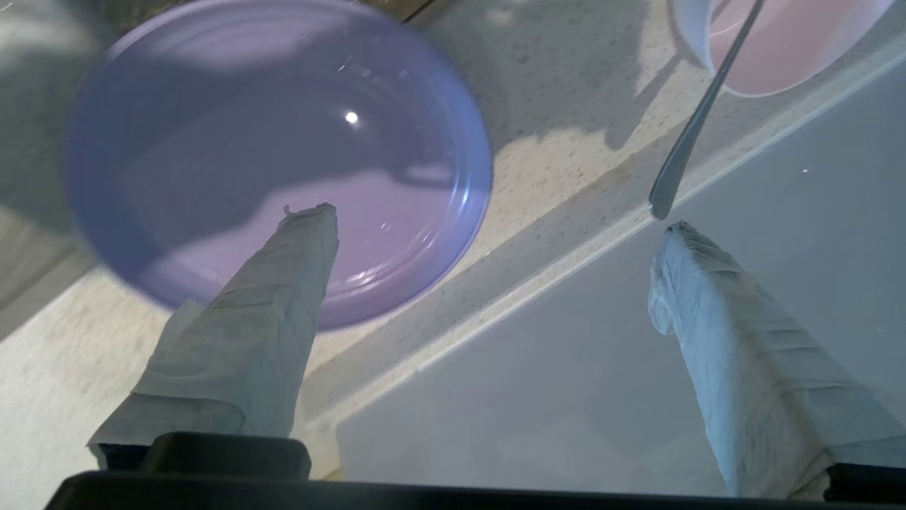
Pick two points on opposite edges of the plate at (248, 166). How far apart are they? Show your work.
Physical size ≈ 20.6 cm
Endpoints: (63, 166), (491, 166)
Apparent size = 491 - 63 = 428 px
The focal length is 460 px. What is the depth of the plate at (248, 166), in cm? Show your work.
Distance = focal length · physical size / apparent size = 460 · 20.6 / 428 = 22.1 cm
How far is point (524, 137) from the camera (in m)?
0.286
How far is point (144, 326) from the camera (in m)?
0.278
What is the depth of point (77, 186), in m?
0.216
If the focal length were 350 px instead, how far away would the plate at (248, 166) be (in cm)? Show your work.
Distance = focal length · physical size / apparent size = 350 · 20.6 / 428 = 16.8 cm
